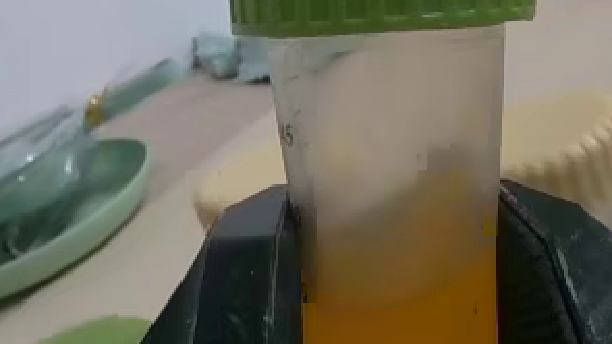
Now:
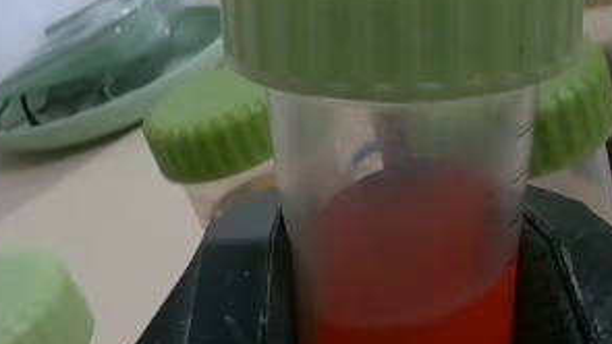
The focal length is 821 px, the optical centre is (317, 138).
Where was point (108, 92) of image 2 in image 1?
[14, 246]
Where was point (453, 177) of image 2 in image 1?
moved
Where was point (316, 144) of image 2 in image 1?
moved
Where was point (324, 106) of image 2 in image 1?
moved
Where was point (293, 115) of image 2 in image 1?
moved
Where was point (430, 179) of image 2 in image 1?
moved
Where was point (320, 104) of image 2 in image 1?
moved
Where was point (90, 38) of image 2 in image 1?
out of view
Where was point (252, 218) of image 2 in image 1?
on the gripper
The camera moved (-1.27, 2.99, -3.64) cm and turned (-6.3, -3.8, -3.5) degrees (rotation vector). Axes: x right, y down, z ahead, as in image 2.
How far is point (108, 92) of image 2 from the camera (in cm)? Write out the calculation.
In image 1: (14, 246)
Lens distortion: small
With the camera's turn undone = (14, 246) rotated by (6.3, 3.8, 3.5) degrees = (73, 137)
Parallax in y = 137 - 92 = 45 px
Pixels from centre = 137 - 138 = -1 px
Depth = (focal length * move down - pixels from centre * move ahead) / parallax = (821 * 2.99 - (-1) * (-3.64)) / 45 = (2454.79 - 3.64) / 45 = 2451.15 / 45 = 54.5 cm
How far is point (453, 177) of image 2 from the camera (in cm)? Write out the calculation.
In image 1: it moved, so can't triangulate
Depth ~ 6.9 cm
